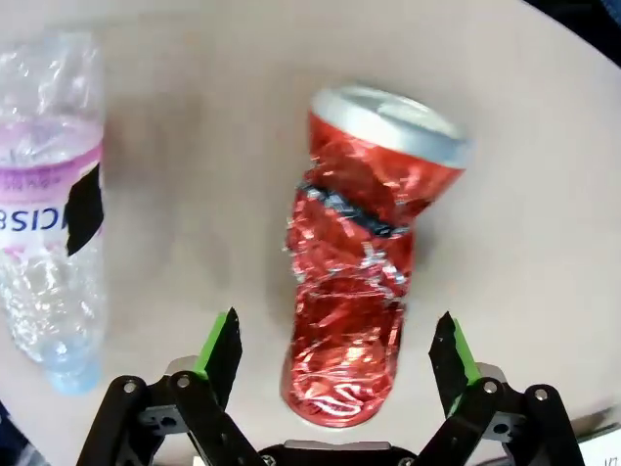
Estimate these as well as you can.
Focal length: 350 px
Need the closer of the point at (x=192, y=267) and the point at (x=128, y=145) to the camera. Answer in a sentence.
Checking the point at (x=192, y=267) against the point at (x=128, y=145), the one with less depth is the point at (x=128, y=145).
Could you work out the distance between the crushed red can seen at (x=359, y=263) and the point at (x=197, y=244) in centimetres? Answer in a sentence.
The segment joining the crushed red can seen at (x=359, y=263) and the point at (x=197, y=244) has a length of 7.6 cm.
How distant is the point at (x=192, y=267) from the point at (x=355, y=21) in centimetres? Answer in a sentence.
Going straight from the point at (x=355, y=21) to the point at (x=192, y=267) covers 12.2 cm.
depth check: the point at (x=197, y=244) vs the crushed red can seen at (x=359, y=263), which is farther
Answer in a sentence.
Depth comparison of the point at (x=197, y=244) and the crushed red can seen at (x=359, y=263): the farther is the point at (x=197, y=244).
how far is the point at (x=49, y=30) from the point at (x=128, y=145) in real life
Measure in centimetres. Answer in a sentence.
The actual distance between the point at (x=128, y=145) and the point at (x=49, y=30) is close to 6.5 cm.
